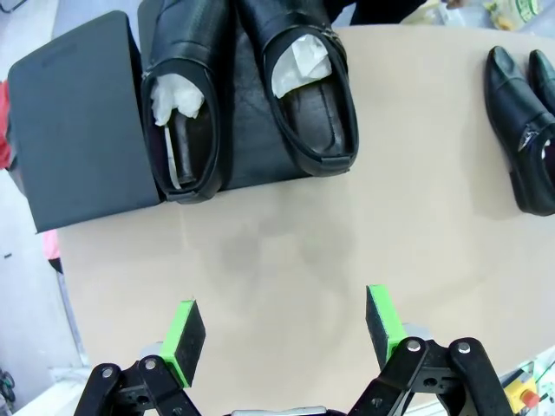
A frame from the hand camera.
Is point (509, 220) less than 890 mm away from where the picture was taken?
Yes
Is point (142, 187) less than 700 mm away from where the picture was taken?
Yes
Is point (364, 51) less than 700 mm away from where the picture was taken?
Yes
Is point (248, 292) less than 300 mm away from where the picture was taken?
No
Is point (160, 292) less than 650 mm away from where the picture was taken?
Yes
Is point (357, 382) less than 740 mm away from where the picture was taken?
Yes
